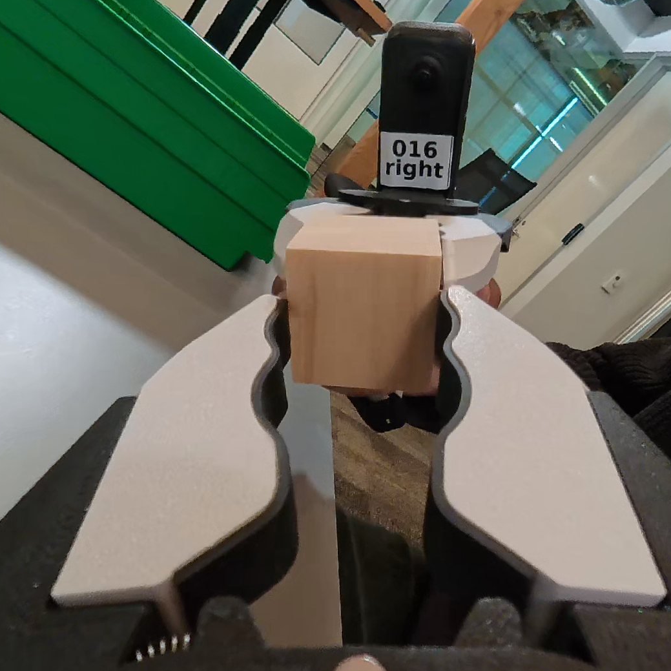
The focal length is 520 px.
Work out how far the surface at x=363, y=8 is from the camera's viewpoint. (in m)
Depth: 1.526 m.
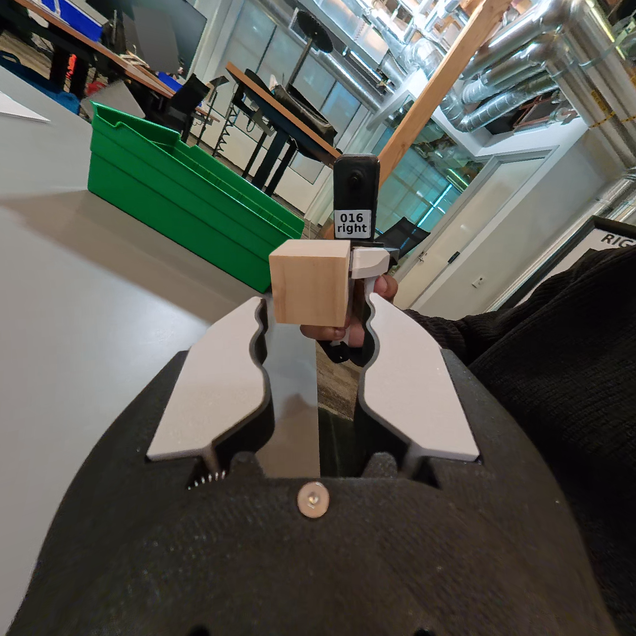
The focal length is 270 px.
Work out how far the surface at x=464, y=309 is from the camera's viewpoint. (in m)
Depth: 3.059 m.
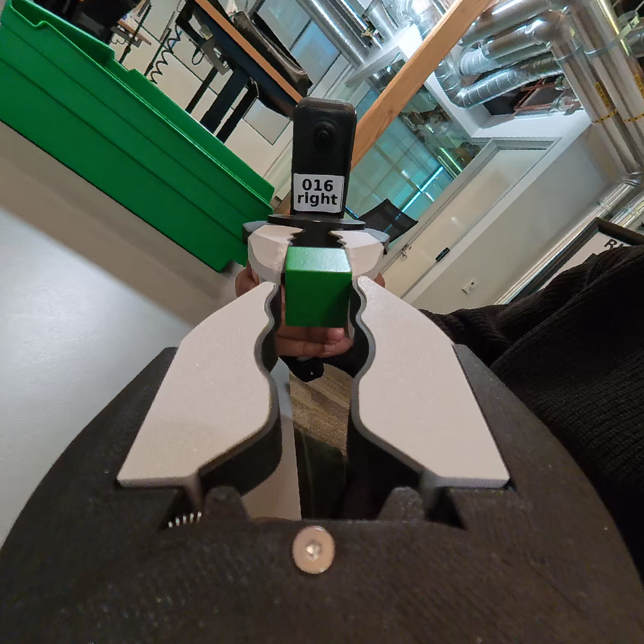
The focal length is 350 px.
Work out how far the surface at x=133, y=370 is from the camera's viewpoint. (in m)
Depth: 0.218 m.
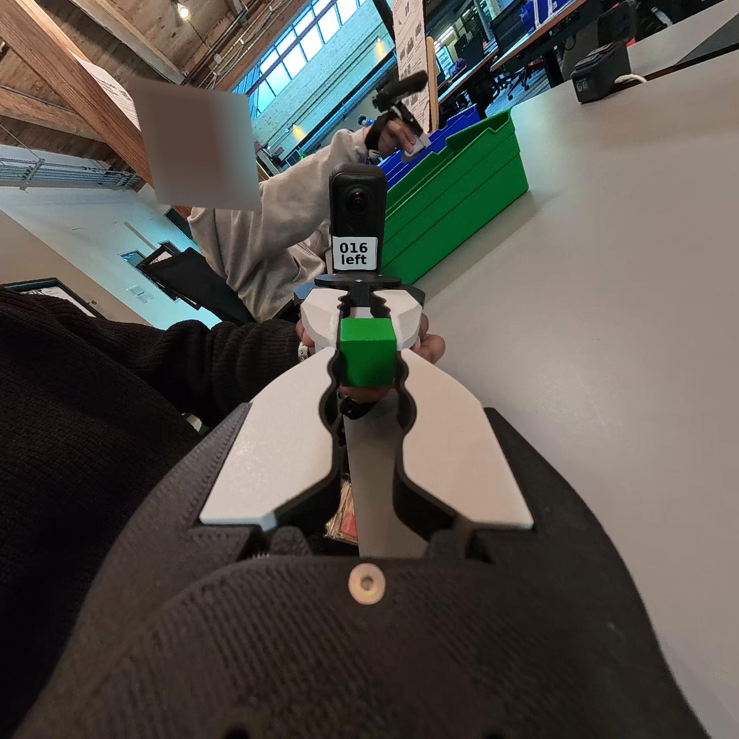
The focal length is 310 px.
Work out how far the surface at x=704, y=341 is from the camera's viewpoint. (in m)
Depth: 0.167 m.
